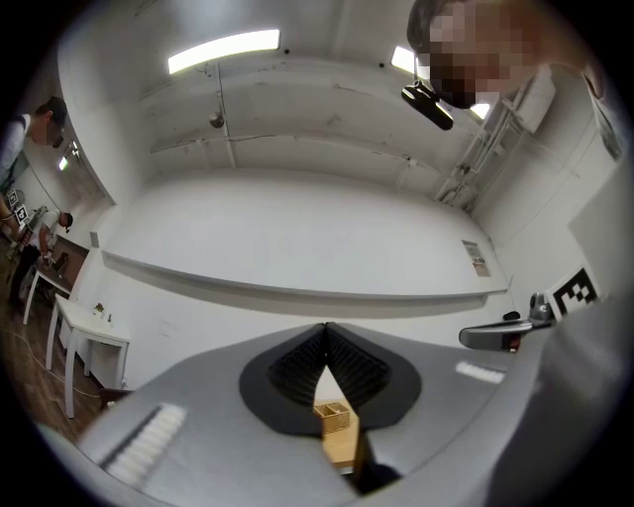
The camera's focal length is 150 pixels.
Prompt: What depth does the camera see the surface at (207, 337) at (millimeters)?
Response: 816 millimeters

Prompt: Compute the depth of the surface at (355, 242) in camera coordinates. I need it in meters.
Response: 1.243 meters

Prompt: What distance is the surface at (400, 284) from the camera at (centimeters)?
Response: 105.8 centimeters

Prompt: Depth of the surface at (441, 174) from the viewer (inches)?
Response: 64.8 inches

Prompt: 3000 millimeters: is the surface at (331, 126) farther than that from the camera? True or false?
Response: False

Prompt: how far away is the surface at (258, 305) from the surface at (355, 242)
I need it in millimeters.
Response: 917 millimeters

